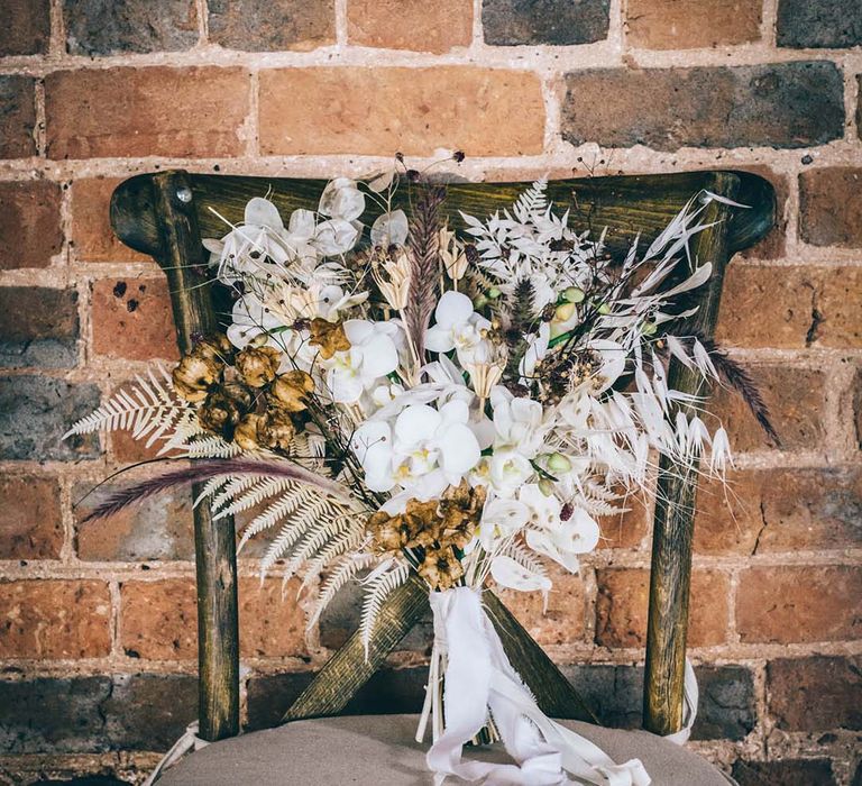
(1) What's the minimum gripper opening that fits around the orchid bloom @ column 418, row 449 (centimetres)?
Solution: 7.0 cm
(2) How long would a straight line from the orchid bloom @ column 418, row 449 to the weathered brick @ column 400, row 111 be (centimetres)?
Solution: 31.9 cm
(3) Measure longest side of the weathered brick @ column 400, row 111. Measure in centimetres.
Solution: 21.9 cm
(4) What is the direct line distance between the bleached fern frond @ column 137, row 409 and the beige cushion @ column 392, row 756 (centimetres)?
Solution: 28.1 cm
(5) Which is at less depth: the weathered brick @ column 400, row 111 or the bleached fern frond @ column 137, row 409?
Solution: the bleached fern frond
